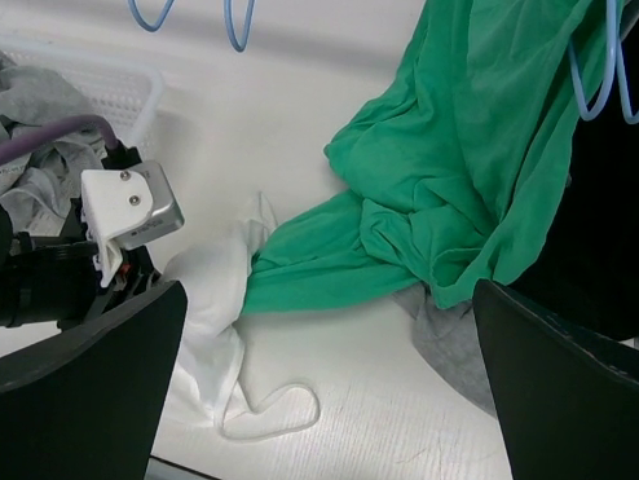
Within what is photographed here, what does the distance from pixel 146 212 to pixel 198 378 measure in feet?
0.833

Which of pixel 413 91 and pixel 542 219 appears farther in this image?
pixel 413 91

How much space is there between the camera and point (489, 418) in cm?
46.0

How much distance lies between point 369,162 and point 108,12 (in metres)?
0.502

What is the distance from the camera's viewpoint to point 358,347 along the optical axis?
49.7 centimetres

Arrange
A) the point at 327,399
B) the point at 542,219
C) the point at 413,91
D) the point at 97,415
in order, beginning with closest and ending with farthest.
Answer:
the point at 97,415, the point at 542,219, the point at 327,399, the point at 413,91

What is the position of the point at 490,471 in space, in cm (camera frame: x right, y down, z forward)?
(15.1, 20.4, 44.2)

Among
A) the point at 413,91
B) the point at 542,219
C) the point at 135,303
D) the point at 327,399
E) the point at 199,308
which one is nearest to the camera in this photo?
the point at 135,303

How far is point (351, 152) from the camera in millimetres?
521

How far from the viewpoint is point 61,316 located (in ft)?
1.019

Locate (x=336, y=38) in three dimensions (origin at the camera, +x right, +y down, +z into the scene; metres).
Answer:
(0.024, -0.275, 0.681)

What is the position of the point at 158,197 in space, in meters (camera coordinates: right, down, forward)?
(-0.093, -0.025, 0.295)

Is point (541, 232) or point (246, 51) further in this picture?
point (246, 51)

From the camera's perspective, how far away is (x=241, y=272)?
0.459 m

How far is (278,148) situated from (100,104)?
21.8cm

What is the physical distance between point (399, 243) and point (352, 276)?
57mm

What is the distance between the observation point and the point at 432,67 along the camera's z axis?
0.545 metres

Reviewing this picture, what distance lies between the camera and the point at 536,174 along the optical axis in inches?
11.75

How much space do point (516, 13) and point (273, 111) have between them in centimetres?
38.4

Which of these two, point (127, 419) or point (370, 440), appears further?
point (370, 440)

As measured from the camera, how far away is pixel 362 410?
0.472m

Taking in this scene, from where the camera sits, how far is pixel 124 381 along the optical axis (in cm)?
11.0

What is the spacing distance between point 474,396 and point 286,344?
0.185 m
